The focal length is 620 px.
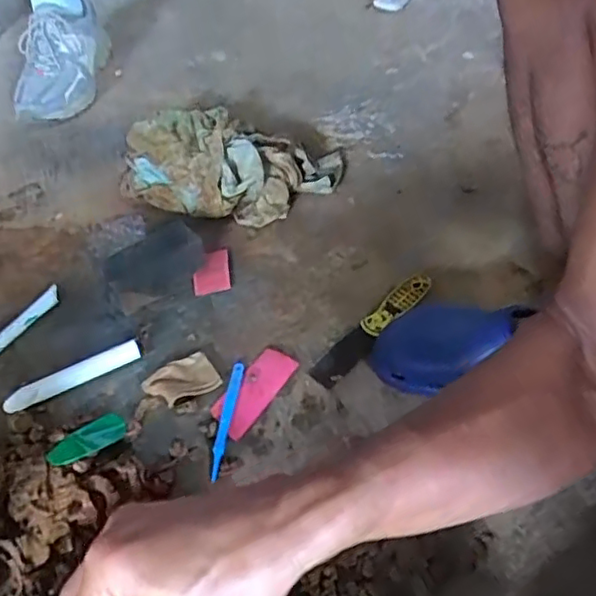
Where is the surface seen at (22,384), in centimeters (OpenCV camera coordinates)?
(-29.3, 9.2, 65.4)

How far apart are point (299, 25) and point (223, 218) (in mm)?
547

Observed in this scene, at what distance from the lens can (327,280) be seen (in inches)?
30.33

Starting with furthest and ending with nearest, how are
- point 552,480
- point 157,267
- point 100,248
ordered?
point 100,248 → point 157,267 → point 552,480

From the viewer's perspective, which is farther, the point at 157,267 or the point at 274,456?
the point at 157,267

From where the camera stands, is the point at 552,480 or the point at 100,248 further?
the point at 100,248

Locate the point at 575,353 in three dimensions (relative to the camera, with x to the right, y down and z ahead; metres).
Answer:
(0.165, 0.033, 0.366)

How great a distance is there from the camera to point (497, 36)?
1128 millimetres

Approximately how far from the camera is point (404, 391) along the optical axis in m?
0.637

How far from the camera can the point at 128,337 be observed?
2.306 ft

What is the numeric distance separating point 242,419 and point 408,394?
177 millimetres

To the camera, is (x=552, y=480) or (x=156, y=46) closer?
(x=552, y=480)

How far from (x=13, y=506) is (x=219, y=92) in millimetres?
731

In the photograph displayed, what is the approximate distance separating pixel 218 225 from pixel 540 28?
52.0 centimetres

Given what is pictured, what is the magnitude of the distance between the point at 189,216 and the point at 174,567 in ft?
1.988

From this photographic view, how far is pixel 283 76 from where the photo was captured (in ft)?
3.528

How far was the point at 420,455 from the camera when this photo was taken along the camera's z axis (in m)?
0.320

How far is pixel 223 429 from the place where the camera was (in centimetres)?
62.9

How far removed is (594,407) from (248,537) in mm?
221

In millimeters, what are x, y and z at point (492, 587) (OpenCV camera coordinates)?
(168, 250, 531)

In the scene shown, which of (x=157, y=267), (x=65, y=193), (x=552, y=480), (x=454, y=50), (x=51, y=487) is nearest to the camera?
(x=552, y=480)

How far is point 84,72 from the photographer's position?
39.71 inches

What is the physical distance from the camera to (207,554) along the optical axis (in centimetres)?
27.8
